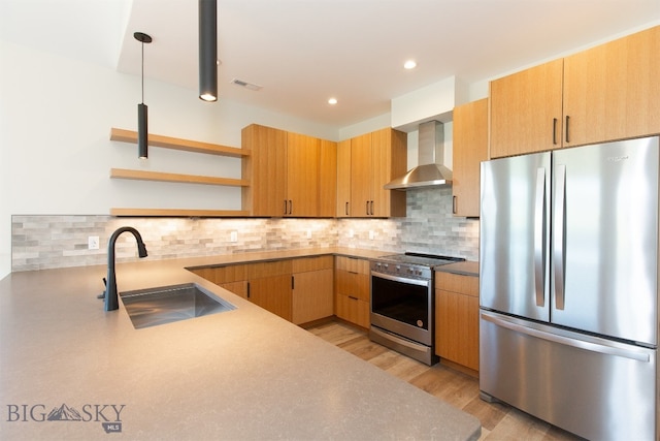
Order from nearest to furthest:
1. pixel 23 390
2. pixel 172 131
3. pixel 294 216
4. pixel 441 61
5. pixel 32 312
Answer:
pixel 23 390 → pixel 32 312 → pixel 441 61 → pixel 172 131 → pixel 294 216

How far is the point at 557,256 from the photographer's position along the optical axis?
1837mm

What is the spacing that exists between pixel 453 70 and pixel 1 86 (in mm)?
3706

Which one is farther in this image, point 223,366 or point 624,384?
point 624,384

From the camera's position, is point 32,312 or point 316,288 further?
point 316,288

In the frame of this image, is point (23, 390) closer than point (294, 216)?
Yes

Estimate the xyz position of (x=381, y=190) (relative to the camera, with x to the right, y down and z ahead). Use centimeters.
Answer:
(61, -36, 358)

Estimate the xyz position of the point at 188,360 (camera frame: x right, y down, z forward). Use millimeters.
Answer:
(-417, 412, 881)

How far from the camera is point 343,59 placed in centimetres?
257

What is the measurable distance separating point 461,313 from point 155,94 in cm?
350

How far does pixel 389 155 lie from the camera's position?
11.4ft

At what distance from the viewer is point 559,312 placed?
1843 mm

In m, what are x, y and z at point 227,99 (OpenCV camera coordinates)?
(-1.18, -1.39, 3.45)

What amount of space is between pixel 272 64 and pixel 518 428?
3.30m

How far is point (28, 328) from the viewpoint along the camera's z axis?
3.72ft

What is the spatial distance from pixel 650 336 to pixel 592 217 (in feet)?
2.17

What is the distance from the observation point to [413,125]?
3.37 metres

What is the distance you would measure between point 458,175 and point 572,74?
3.51 feet

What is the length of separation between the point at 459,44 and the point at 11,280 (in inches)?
144

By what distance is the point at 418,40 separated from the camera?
2295mm

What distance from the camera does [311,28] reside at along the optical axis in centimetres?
214

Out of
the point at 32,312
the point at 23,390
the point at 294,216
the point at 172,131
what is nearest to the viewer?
the point at 23,390

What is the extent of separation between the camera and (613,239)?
167 centimetres
